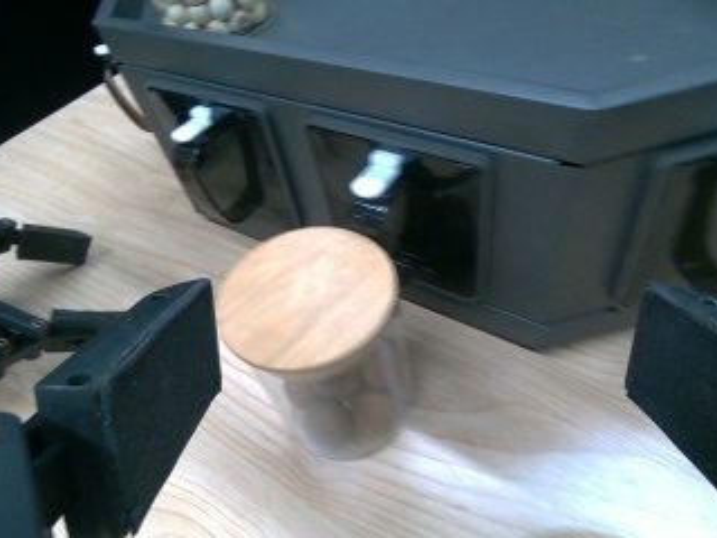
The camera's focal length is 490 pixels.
Please work out how wide the small jar is. -> 2.4 inches
How long is the small jar, measured along its longest visible side? -> 3.8 inches
distance from camera to the small jar? -> 6.5 inches
